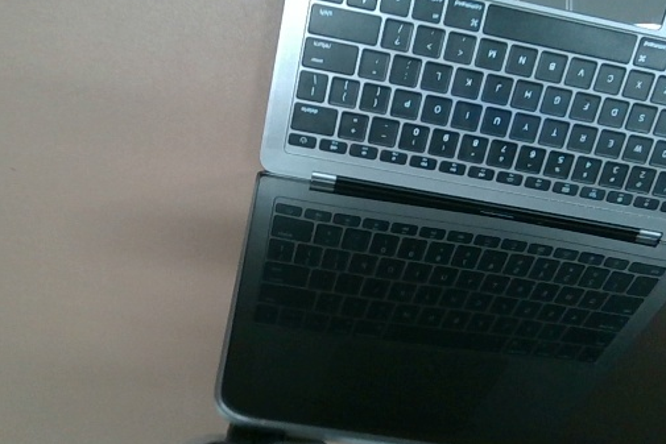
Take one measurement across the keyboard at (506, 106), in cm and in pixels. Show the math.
Real size ~ 10.1 cm
Edge pixels: (493, 184), (524, 11)
Apparent size = sqrt((524 - 493)**2 + (184 - 11)**2) = 176 px
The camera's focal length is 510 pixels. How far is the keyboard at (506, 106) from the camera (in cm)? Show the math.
Distance = focal length * real size / apparent size = 510 * 10.1 / 176 = 29.3 cm
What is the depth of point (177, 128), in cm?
30.6
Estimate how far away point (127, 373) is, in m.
0.344
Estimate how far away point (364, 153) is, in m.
0.308
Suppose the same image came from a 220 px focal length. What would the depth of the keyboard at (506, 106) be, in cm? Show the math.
Distance = focal length * real size / apparent size = 220 * 10.1 / 176 = 12.6 cm
